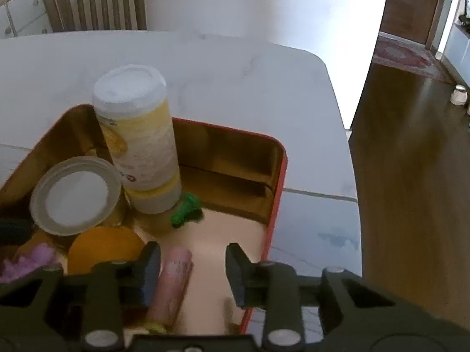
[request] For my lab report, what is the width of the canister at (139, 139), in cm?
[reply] 4.2 centimetres
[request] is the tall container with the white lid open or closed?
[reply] closed
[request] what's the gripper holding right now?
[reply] nothing
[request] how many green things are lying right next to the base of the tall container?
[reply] there's one green thing there.
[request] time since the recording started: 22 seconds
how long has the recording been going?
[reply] it's been going for 22 seconds.
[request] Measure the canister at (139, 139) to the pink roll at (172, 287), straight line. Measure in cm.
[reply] 9.4 centimetres
